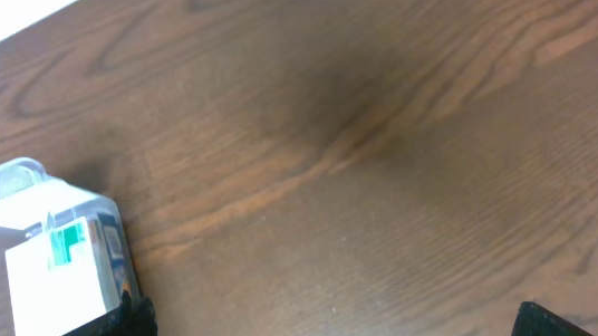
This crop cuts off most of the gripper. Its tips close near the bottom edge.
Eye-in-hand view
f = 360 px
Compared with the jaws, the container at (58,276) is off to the left.
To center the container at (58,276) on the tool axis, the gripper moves 238 mm to the left and 119 mm down.
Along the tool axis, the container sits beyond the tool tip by 179 mm.
